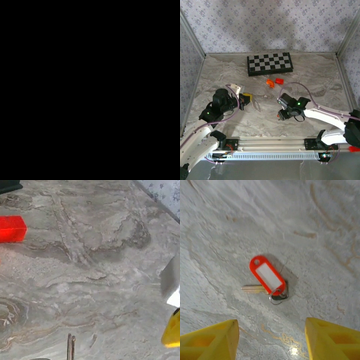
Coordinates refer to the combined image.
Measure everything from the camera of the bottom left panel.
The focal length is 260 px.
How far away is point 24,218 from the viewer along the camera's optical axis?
0.461 m

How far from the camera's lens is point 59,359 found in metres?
0.324

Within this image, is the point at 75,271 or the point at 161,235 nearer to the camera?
the point at 75,271

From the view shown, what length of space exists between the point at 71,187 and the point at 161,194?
0.334m

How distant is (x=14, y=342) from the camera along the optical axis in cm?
31.0

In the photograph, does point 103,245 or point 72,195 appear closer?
point 103,245

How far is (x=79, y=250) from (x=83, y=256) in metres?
0.015

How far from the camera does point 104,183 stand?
0.681 metres

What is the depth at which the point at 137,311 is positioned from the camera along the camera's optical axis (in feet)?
1.452

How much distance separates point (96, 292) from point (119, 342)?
0.088 m

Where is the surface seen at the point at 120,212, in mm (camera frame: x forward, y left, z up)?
(625, -70, 133)

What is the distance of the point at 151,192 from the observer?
0.831 metres

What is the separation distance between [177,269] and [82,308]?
0.192m

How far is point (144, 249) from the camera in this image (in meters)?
0.569

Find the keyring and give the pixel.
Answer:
(70, 356)

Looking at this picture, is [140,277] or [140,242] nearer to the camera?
[140,277]

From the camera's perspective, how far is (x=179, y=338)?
0.302 meters

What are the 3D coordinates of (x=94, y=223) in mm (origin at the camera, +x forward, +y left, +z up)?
(548, -9, 96)
